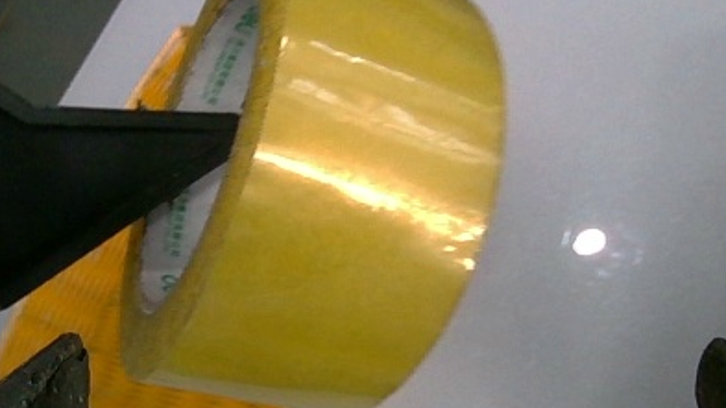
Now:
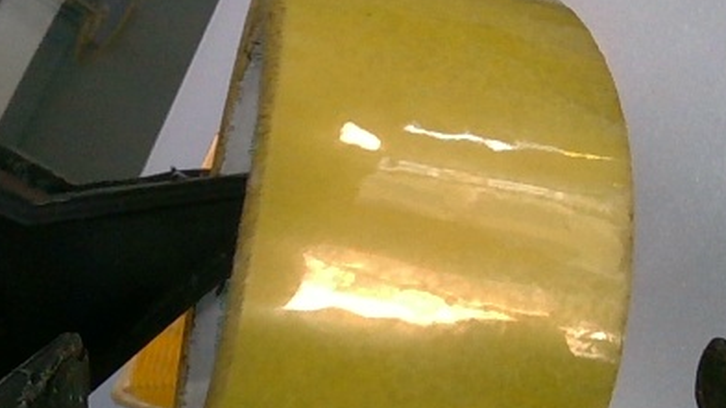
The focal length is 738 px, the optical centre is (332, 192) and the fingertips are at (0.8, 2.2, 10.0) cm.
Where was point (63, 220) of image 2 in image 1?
[57, 124]
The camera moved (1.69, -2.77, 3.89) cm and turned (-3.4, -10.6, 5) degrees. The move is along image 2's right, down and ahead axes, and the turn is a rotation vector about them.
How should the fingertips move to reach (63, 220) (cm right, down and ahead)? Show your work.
Same point in image 1: (57, 124)
Lens distortion: small
With the camera's turn undone = (57, 124) rotated by (3.4, 10.6, -5) degrees = (196, 101)
Shift in x = 196 - 63 = 133 px
Pixels from centre = 196 - 332 = -136 px
Depth = (focal length * move right - pixels from centre * move ahead) / shift = (738 * 1.69 - (-136) * 3.89) / 133 = (1247.22 - (-529.04)) / 133 = 1776.26 / 133 = 13.4 cm
Right of the camera = (x - centre x) * depth / focal length = (63 - 332) * 13.4 / 738 = -4.9 cm
Down from the camera = (y - centre y) * depth / focal length = (220 - 192) * 13.4 / 738 = 0.5 cm
Offset = (right, down, depth) - fingertips = (-4.9, 0.5, 13.4) - (0.8, 2.2, 10.0) = (-5.7, -1.7, 3.4) cm
Between the fingers? no
